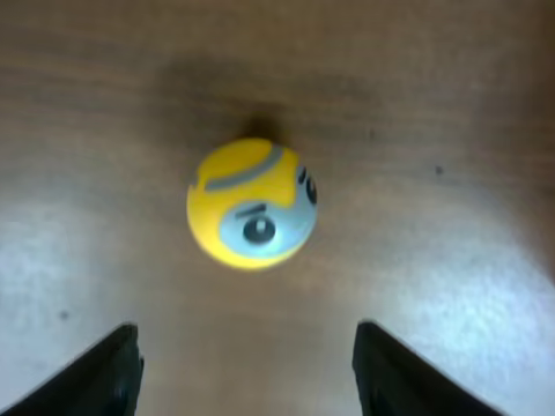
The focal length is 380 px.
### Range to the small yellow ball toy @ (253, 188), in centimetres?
Approximately 14.7 cm.

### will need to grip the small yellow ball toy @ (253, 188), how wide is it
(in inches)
Maybe 2.1 in.

